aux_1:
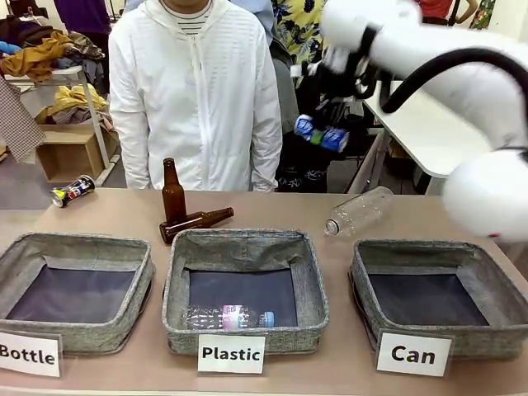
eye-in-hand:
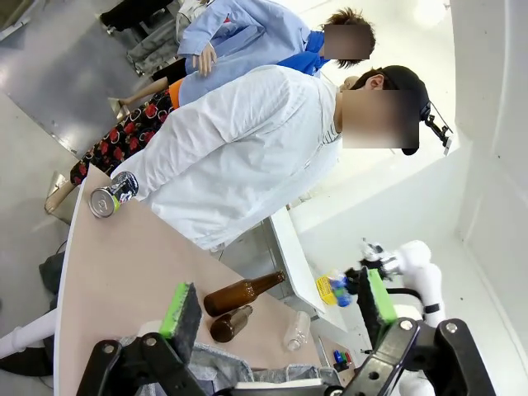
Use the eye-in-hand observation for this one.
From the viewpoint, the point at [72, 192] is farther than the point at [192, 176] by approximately 2 feet.
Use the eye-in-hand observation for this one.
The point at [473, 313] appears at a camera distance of 9 feet.
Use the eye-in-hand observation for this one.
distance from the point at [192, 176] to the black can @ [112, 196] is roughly 1 foot
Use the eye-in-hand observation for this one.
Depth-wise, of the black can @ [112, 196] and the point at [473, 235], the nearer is the black can @ [112, 196].
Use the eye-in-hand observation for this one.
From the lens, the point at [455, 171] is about 8 feet away.
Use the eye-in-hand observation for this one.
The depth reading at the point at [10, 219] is 3 feet.
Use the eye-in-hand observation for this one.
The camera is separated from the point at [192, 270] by 2 feet.
